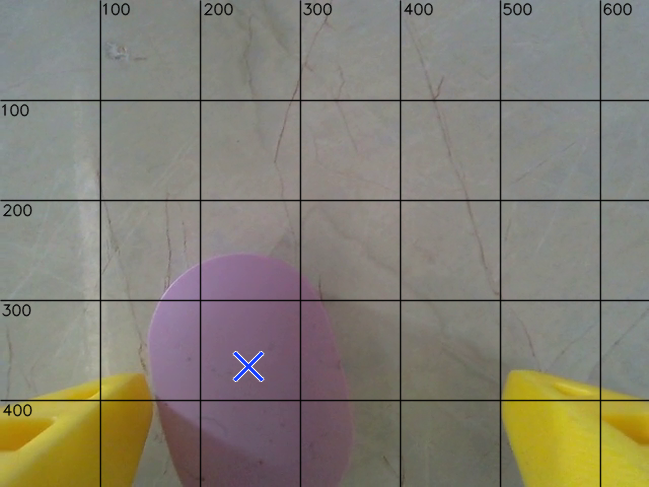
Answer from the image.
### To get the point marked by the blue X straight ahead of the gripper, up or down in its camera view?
Up.

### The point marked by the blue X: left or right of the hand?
Left.

